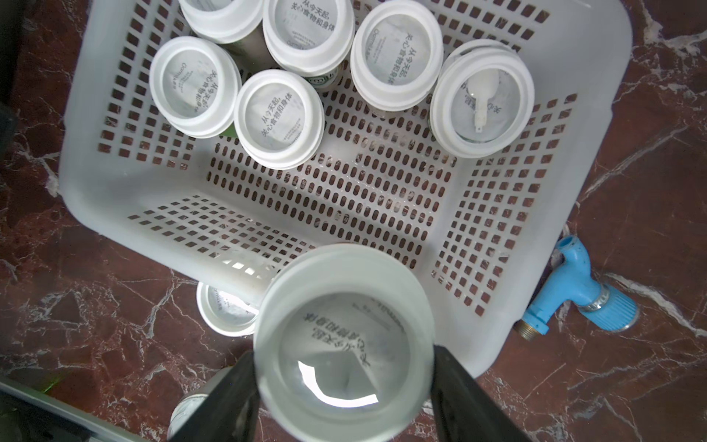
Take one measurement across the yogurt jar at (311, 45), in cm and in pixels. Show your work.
Actual span ≈ 6.5 cm
Opposite edges: (267, 45), (351, 45)
Span in pixels = 351 - 267 = 84 px
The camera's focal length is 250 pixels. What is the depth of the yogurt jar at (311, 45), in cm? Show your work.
Depth = focal length · actual span / span in pixels = 250 · 6.5 / 84 = 19.3 cm
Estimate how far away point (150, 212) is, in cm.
21.6
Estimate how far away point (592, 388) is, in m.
0.276
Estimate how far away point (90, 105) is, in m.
0.183
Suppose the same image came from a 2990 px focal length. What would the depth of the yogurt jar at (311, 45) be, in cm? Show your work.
Depth = focal length · actual span / span in pixels = 2990 · 6.5 / 84 = 231.4 cm
